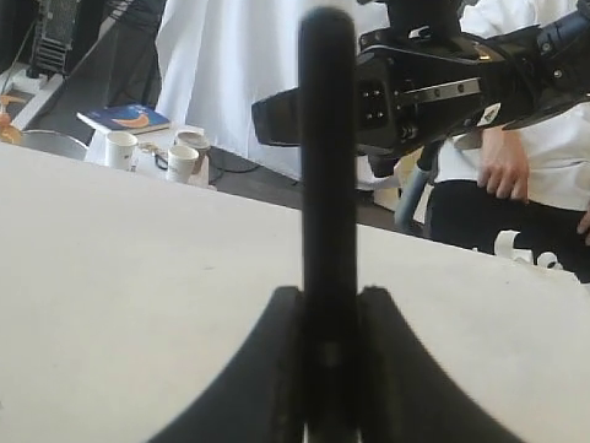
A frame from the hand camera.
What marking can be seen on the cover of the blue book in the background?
It has an orange, curved shape on it.
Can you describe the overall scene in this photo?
A camera looks across a mostly bare, pale tabletop, with a dark, blurry gripper in the foreground. Behind the table there is a black robot arm, a person in a white top and dark trousers, and a hanging white cloth. Further back on the left are some cups and a blue book on a white surface.
Depth check: is point (303,320) in front of point (88,69) from the camera's point of view? Write 1 for yes and 0 for no.
1
If I'm looking through this camera, how far away is the point near (328,149)? A rough figure will do.
4 inches.
is the camera less than 2 inches away from point (346,188)
Write 1 for yes and 0 for no.
0
Ranking point (383,244) and point (218,128) by distance from the camera, which comes out farther?
Point (218,128).
